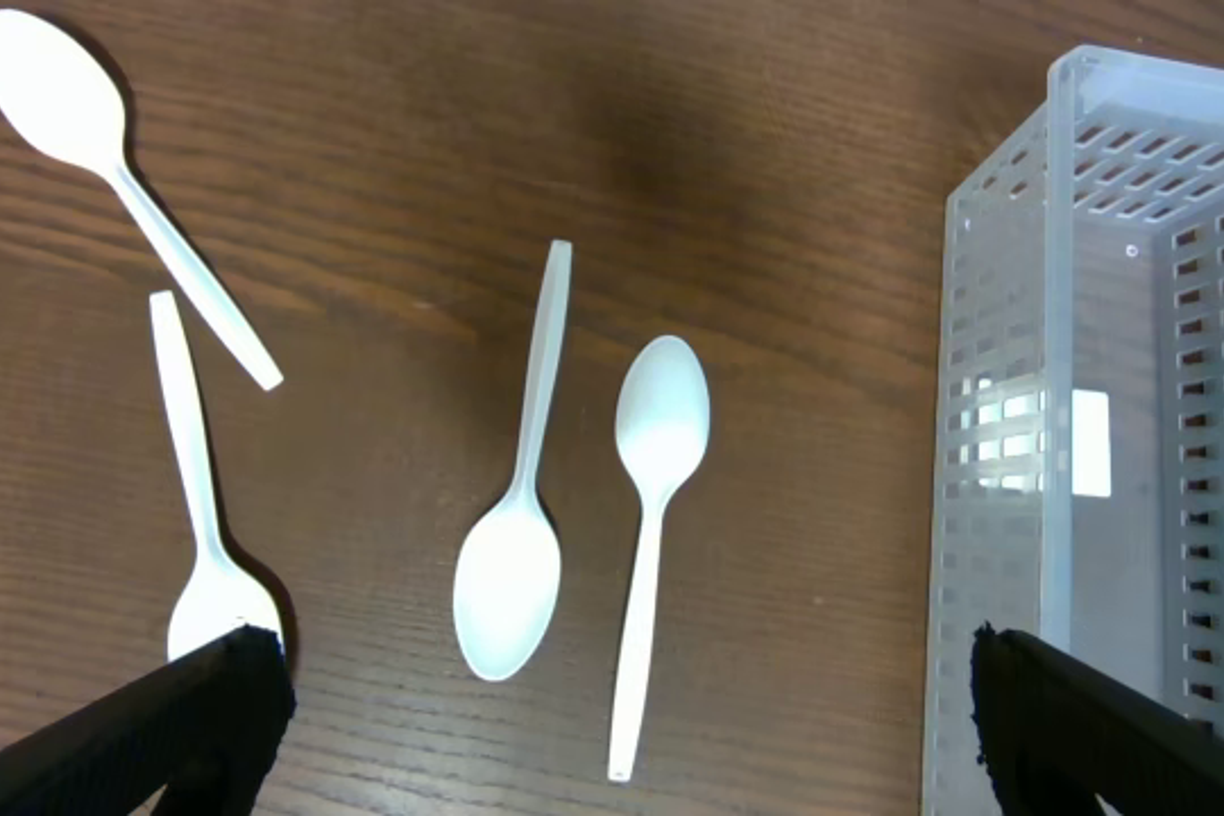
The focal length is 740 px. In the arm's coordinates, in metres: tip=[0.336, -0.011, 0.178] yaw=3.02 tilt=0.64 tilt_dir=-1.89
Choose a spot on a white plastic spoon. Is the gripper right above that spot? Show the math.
White plastic spoon: pixel (55, 91)
Spot straight below the gripper: (549, 585)
Gap right in the picture ~ -0.193 m
Gap up in the picture ~ 0.184 m
Picture right, in the arm's axes = (cos(yaw), sin(yaw)) = (cos(3.02), sin(3.02)) = (-0.993, 0.121)
Picture up, in the arm's axes = (-sin(yaw), cos(yaw)) = (-0.121, -0.993)
Move = gap right * picture right + gap up * picture up = -0.193 * (-0.993, 0.121) + 0.184 * (-0.121, -0.993) = (0.169, -0.206) m
Goal = tip + move = (0.336, -0.011) + (0.169, -0.206) = (0.505, -0.217) m
Length of the move = sqrt(0.169**2 + (-0.206)**2) = 0.266 m
Lined up (within 0.02 m)? 0.266 >= 0.02, so no
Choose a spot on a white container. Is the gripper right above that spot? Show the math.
White container: pixel (1139, 461)
Spot straight below the gripper: (549, 585)
Gap right in the picture ~ 0.253 m
Gap up in the picture ~ 0.051 m
Picture right, in the arm's axes = (cos(yaw), sin(yaw)) = (cos(3.02), sin(3.02)) = (-0.993, 0.121)
Picture up, in the arm's axes = (-sin(yaw), cos(yaw)) = (-0.121, -0.993)
Move = gap right * picture right + gap up * picture up = 0.253 * (-0.993, 0.121) + 0.051 * (-0.121, -0.993) = (-0.257, -0.020) m
Goal = tip + move = (0.336, -0.011) + (-0.257, -0.020) = (0.079, -0.031) m
Length of the move = sqrt((-0.257)**2 + (-0.020)**2) = 0.258 m
Lined up (within 0.02 m)? 0.258 >= 0.02, so no
